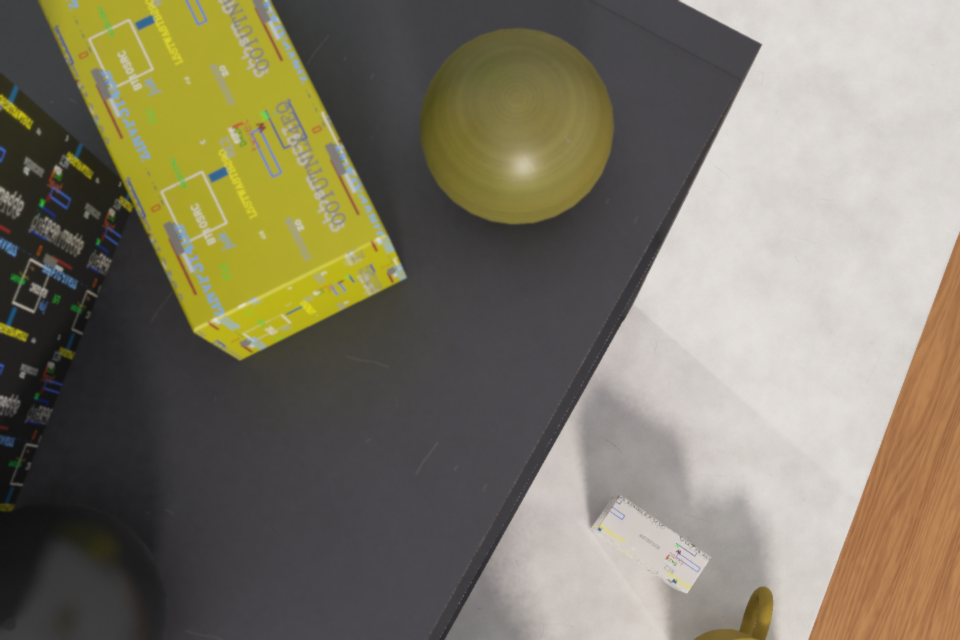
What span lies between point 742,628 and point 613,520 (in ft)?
0.456

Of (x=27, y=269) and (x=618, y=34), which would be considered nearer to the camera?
(x=27, y=269)

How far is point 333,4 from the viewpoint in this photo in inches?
20.33

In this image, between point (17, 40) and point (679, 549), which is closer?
point (17, 40)

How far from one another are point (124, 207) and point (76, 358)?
0.057 m

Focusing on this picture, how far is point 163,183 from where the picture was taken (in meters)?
0.433

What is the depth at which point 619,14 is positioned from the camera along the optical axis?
0.512 m

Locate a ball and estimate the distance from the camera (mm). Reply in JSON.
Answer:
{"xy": [516, 126], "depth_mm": 440}

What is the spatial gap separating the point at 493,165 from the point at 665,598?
0.677 meters

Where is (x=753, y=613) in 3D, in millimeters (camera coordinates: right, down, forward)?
(202, 217, 1022)

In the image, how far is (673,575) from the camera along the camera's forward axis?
38.31 inches

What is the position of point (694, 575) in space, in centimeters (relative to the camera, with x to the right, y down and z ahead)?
(15.1, 18.0, 97.3)

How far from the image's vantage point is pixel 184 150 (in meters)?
0.434

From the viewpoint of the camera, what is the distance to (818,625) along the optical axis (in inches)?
74.66

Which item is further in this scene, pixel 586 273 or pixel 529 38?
pixel 586 273

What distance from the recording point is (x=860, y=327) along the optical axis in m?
1.081

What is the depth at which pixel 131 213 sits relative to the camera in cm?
50.6

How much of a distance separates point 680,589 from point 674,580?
0.013m
